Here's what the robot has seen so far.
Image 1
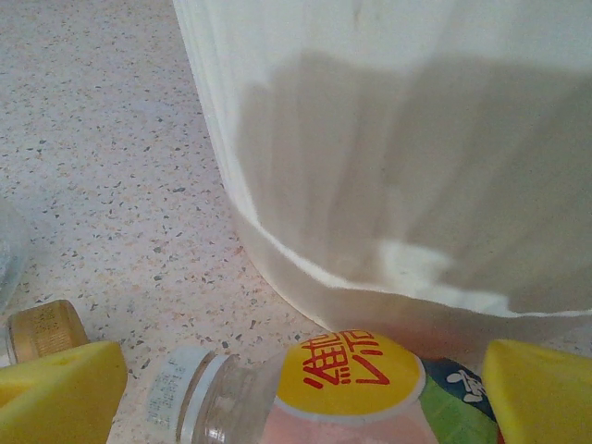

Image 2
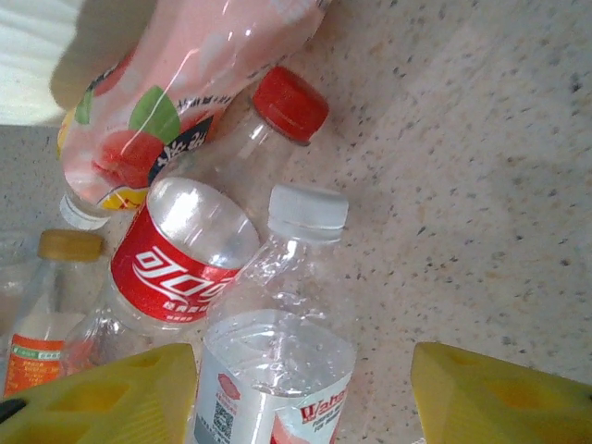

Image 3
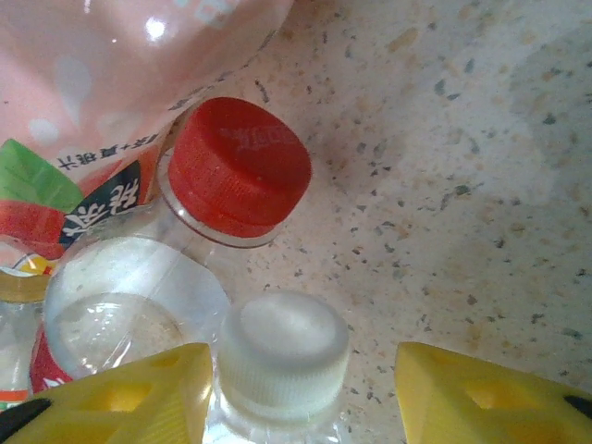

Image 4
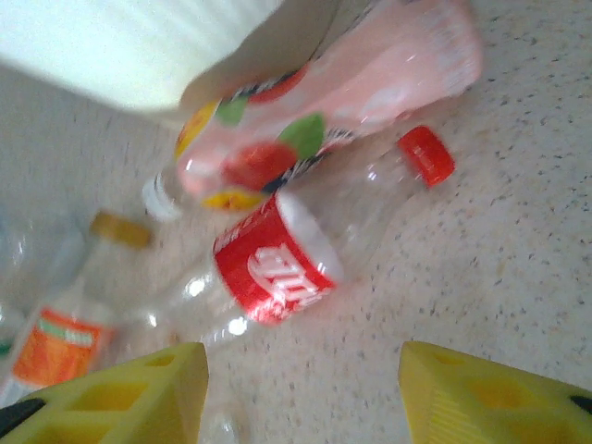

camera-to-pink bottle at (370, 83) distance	17.2 cm
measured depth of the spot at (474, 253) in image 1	8.7 cm
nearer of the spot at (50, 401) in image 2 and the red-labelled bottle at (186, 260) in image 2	The spot at (50, 401) in image 2
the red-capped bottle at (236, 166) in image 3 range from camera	6.9 cm
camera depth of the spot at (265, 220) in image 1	13.2 cm
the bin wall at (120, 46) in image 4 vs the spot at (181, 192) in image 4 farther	The spot at (181, 192) in image 4
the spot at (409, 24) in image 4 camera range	16.0 cm
